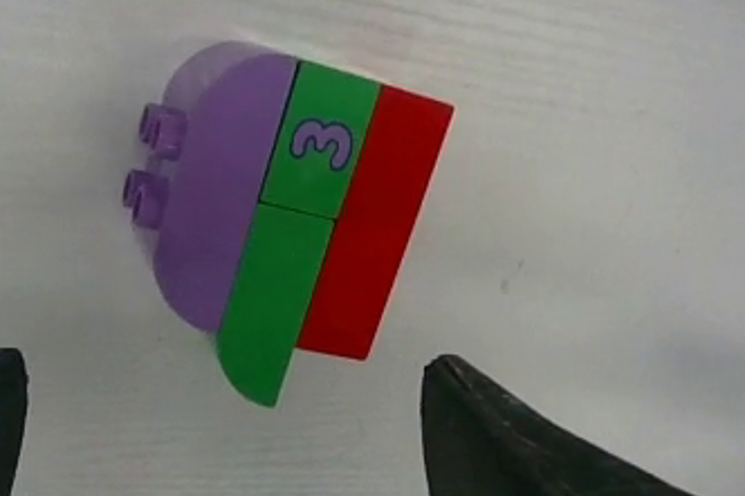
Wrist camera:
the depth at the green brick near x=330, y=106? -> 18.8 centimetres
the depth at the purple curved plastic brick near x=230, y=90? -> 18.1 centimetres
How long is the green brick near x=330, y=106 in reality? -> 3.1 centimetres
